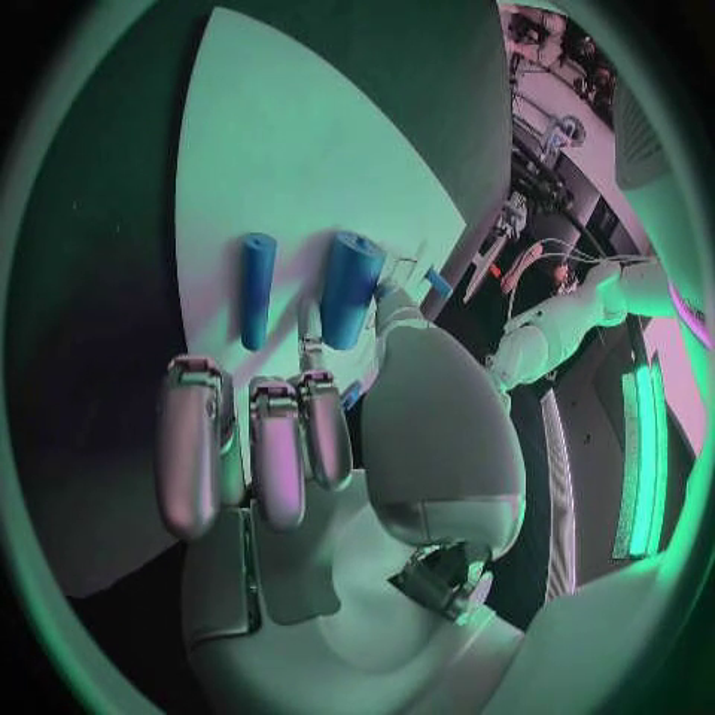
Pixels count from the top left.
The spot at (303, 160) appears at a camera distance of 7.7 centimeters.
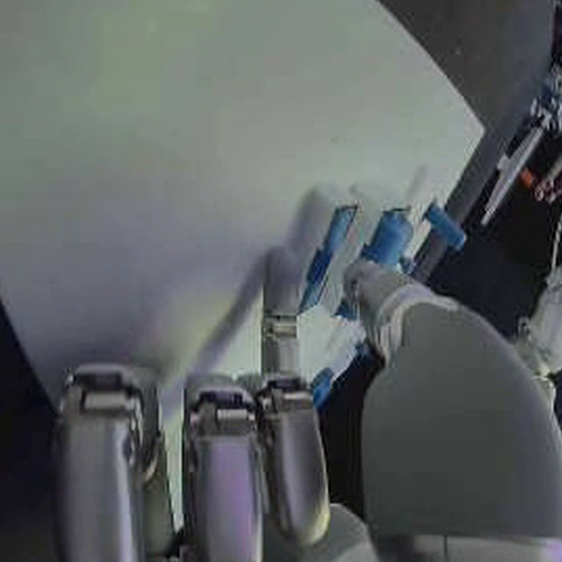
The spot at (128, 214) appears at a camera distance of 7.3 centimeters.
